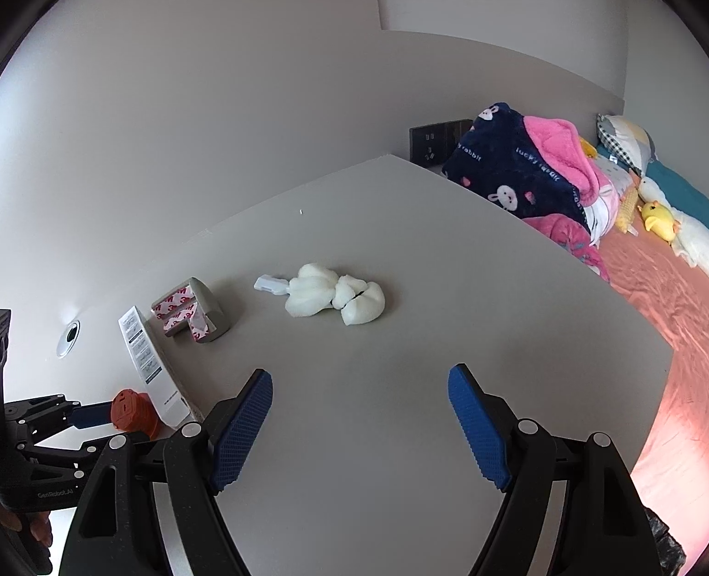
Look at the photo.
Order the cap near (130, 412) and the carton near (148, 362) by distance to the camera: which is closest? the cap
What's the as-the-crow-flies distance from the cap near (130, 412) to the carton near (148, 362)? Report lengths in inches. 1.9 in
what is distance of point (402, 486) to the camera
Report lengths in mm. 134 mm
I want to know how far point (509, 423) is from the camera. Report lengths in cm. 7.2 cm
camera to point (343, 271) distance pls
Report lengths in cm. 25.8 cm
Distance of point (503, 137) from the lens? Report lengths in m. 0.375 m
